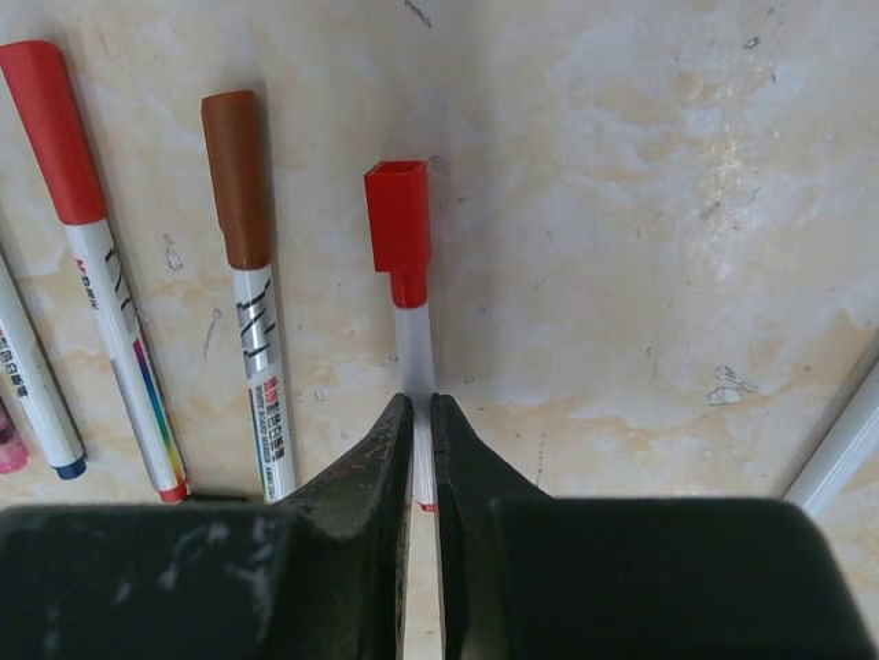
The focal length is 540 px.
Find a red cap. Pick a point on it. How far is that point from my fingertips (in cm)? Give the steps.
Where the fingertips would meet: pixel (425, 407), depth ≈ 14.9 cm
Red cap: pixel (32, 65), depth ≈ 12.0 cm
Forward = object depth - fingertip depth = 12.0 - 14.9 = -2.9 cm
Right of the fingertips ≈ -8.8 cm
Down from the fingertips ≈ -8.1 cm
Distance = sqrt(forward^2 + right^2 + down^2) = sqrt((-2.9)^2 + (-8.8)^2 + (-8.1)^2) = 12.3 cm
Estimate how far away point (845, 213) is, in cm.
11.6
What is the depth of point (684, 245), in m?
0.125
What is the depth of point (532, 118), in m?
0.118
